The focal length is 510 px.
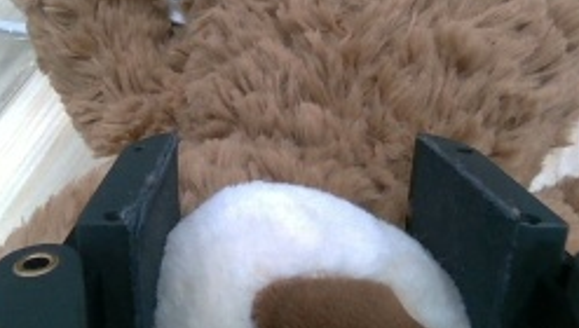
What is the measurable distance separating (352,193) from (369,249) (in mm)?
42

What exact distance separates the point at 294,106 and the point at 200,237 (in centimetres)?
6.3

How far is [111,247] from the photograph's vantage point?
0.070m

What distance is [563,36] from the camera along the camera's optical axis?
154 mm

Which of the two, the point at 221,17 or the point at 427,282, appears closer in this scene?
the point at 427,282

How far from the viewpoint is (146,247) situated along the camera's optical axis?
77 millimetres

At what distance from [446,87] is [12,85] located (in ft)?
0.781

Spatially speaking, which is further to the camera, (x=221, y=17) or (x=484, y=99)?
(x=221, y=17)

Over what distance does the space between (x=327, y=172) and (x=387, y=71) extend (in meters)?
0.034

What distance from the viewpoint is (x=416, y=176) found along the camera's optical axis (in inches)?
4.55

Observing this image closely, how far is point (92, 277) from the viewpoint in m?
0.070

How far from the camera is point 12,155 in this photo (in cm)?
24.4

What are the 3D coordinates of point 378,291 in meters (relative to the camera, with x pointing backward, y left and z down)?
(-0.082, -0.014, 0.020)

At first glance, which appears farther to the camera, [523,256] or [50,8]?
[50,8]

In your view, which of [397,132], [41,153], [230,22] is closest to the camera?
[397,132]

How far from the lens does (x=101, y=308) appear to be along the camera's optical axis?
7.2 cm

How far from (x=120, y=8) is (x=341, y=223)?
11.9 centimetres

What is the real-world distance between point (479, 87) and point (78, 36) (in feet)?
0.412

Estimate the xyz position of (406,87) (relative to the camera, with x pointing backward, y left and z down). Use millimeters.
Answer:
(-138, -31, -21)

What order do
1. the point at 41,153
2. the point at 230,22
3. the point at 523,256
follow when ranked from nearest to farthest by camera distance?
1. the point at 523,256
2. the point at 230,22
3. the point at 41,153

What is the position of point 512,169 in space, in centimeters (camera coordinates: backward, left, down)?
(-14.2, -5.9, 0.1)

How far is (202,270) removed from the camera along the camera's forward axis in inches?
3.24

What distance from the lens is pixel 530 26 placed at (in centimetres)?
14.9
